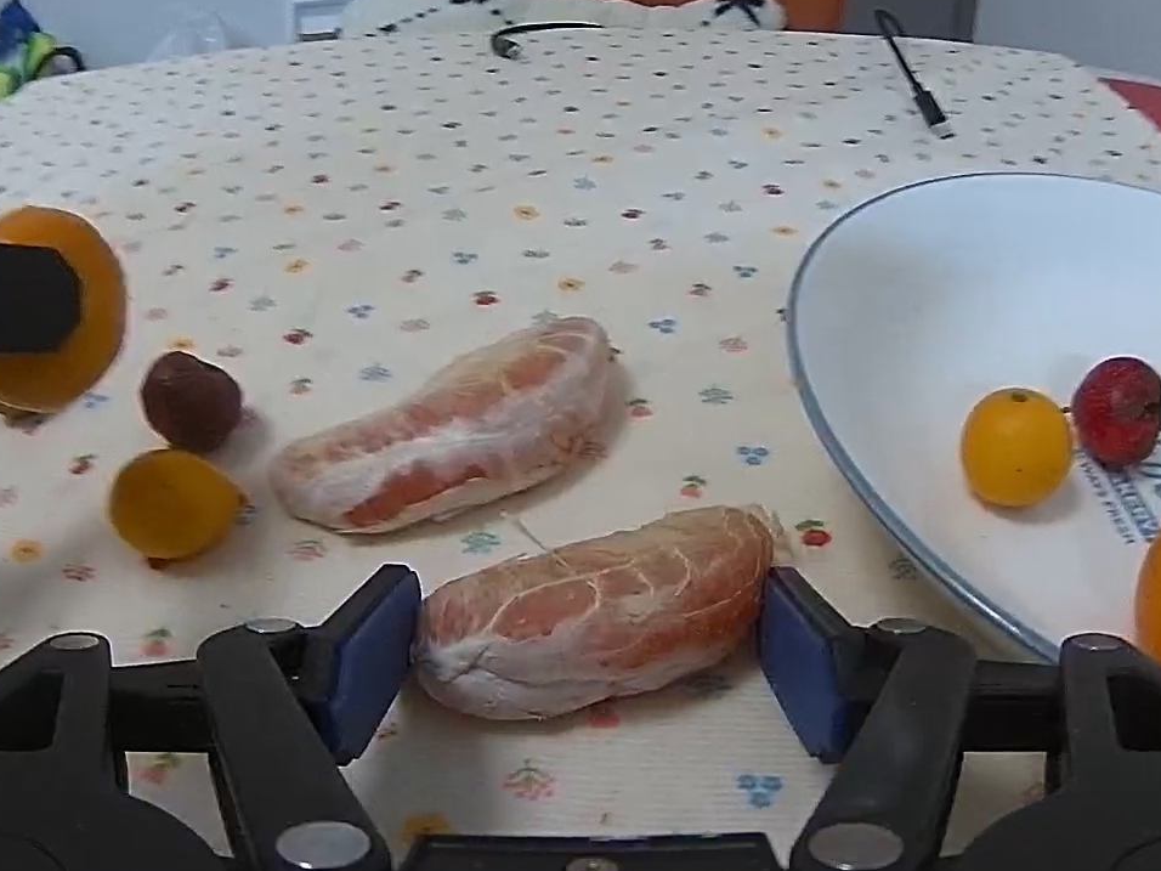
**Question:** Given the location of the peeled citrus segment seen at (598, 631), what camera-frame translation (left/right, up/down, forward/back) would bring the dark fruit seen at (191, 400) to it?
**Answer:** 0.096m right, 0.030m down and 0.074m back.

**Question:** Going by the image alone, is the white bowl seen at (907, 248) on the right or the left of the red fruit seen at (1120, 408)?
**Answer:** Left.

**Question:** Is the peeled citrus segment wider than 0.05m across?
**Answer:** Nope.

